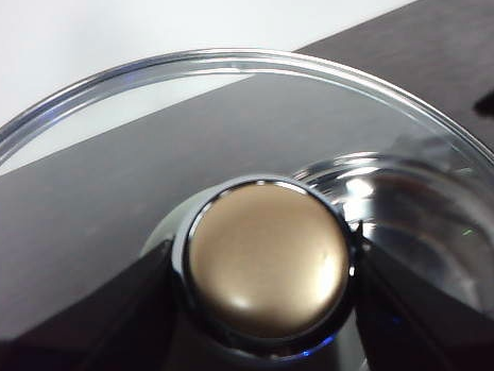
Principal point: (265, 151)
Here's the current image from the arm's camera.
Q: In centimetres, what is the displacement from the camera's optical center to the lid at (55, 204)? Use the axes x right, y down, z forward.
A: (-26.8, 6.8, 62.0)
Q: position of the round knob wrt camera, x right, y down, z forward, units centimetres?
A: (0.1, 2.1, 10.9)
